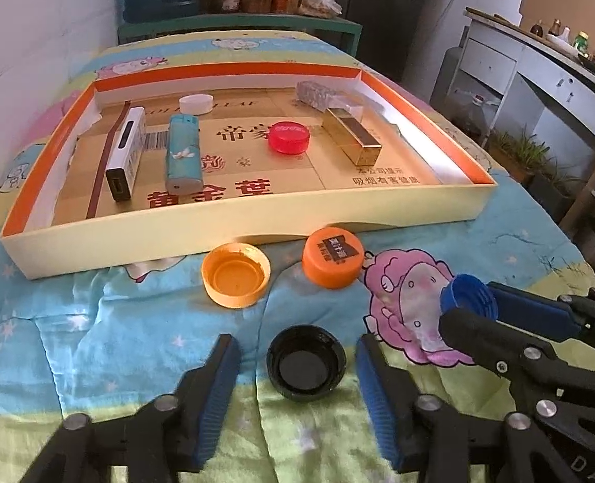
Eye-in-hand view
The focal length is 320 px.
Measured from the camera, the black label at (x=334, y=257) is 149 millimeters away.
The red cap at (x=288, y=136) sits 217 millimeters from the camera.
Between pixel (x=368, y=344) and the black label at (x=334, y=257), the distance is 51 millimeters.
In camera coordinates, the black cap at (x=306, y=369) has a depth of 117 millimeters.
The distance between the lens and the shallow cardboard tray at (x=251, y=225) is 151 millimeters.
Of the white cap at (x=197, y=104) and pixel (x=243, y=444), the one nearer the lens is pixel (x=243, y=444).
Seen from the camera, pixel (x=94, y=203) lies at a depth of 168 millimeters.
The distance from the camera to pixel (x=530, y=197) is 260 millimeters.
